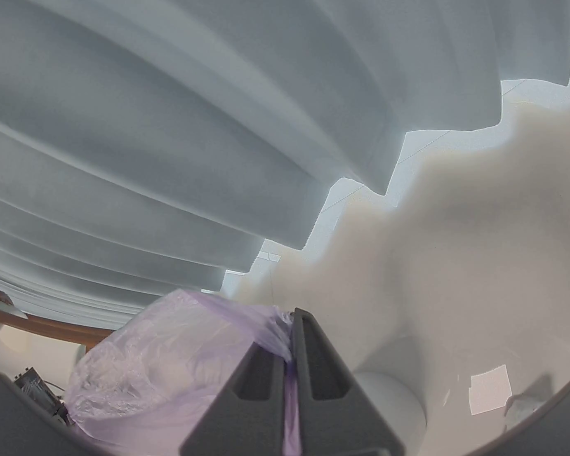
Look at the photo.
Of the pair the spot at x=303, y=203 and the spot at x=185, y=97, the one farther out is the spot at x=303, y=203.
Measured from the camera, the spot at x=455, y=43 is 13.8 cm away.
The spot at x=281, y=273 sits 53.3 cm from the camera.
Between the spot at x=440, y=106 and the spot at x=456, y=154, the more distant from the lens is the spot at x=456, y=154.
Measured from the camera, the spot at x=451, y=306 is 25.5 cm away.
